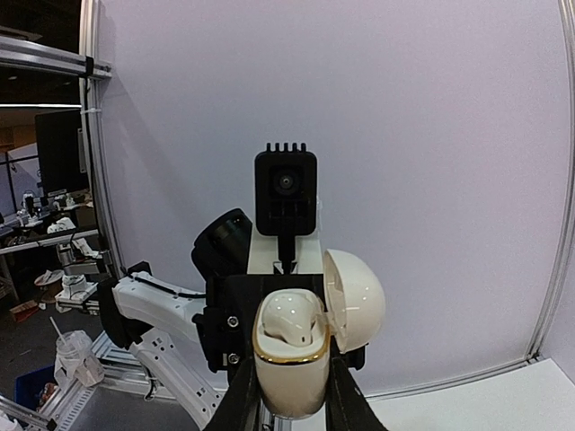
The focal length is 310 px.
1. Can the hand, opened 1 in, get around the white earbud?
yes
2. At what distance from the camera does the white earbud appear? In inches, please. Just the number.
3.2
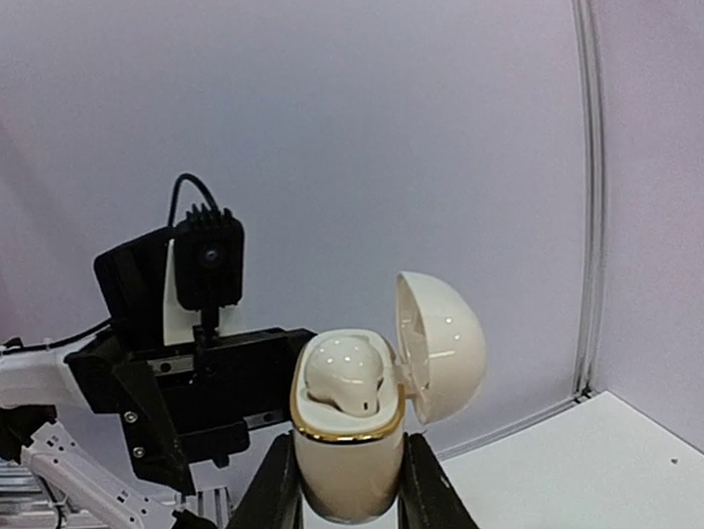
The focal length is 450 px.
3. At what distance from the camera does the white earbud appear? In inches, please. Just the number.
3.2
